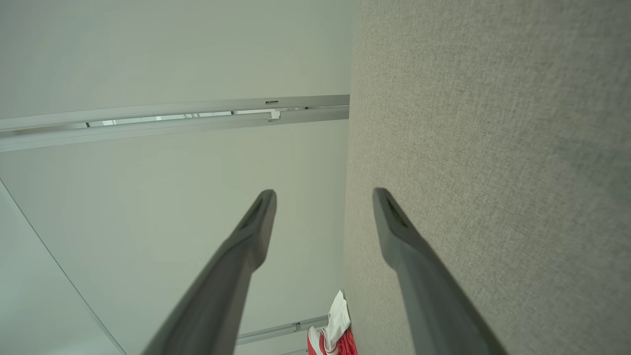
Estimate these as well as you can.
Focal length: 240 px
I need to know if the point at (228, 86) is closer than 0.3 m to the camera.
No.
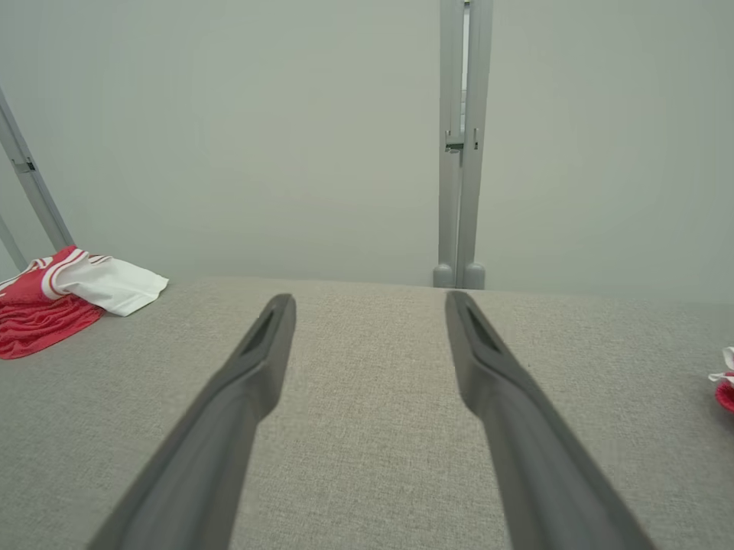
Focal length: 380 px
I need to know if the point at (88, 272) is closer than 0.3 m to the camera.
No.
